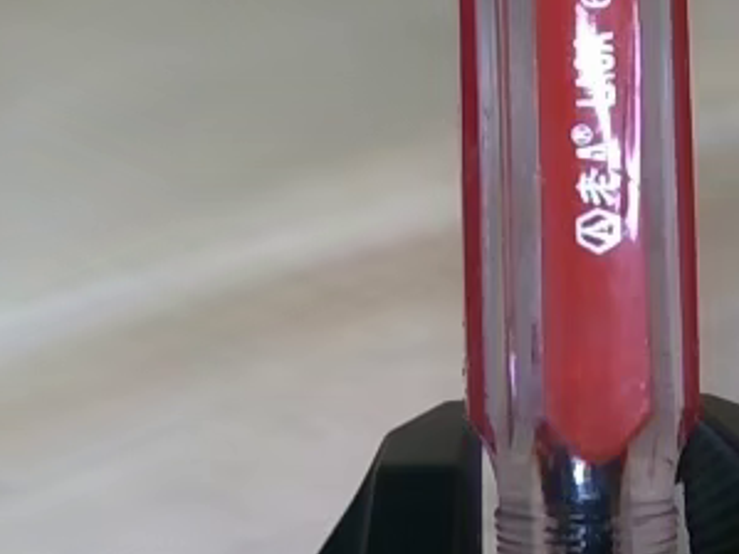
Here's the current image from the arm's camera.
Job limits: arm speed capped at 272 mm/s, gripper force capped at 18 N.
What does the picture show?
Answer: A red and clear plastic tool handle with white lettering stands between two black gripper fingers, against a blurry pale background.
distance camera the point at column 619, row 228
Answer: 8.5cm
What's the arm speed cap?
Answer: 272 mm/s
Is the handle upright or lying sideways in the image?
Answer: Upright in the image
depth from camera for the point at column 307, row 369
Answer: 17.6cm
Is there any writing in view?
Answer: Yes, there is white lettering on the red and clear handle.
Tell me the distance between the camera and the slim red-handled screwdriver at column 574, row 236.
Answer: 8.5cm
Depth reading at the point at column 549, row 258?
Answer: 8.6cm
